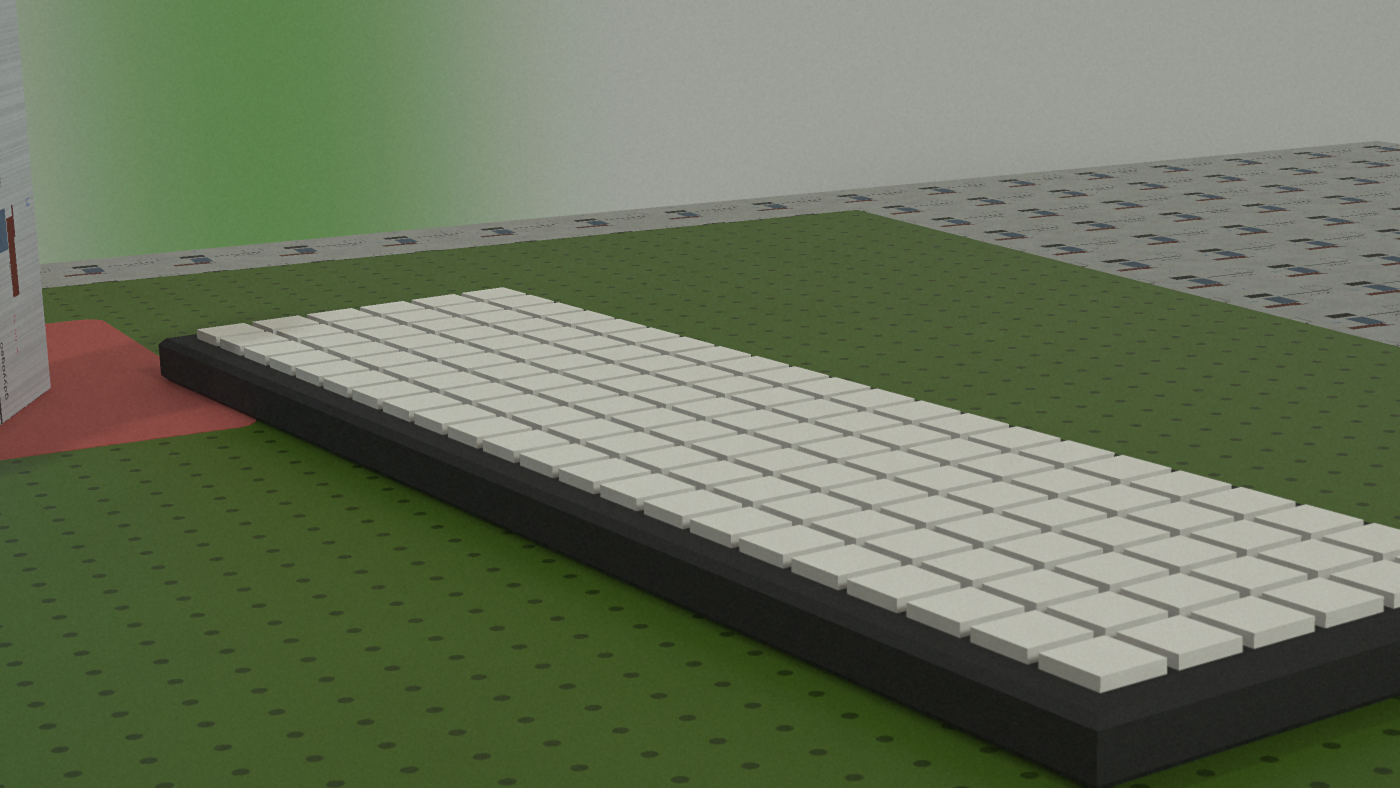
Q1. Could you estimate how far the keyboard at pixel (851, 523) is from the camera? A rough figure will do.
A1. 51 cm

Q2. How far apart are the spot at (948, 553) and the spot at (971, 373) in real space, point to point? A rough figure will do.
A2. 25 cm

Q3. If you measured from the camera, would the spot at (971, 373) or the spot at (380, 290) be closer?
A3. The spot at (971, 373)

